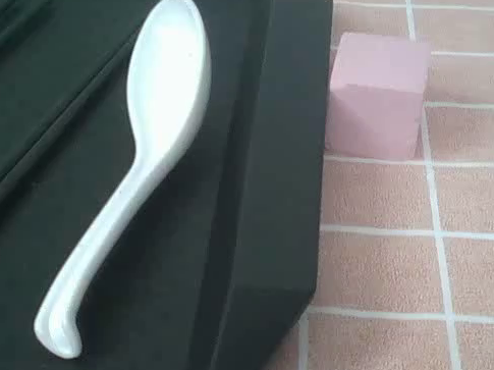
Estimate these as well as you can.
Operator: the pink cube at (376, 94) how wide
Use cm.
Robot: ~3.6 centimeters
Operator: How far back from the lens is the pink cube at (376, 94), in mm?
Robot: ~351 millimeters
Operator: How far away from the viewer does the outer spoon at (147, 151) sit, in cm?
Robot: ~34.4 centimeters
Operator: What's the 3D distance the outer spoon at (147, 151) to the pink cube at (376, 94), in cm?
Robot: ~8.9 centimeters
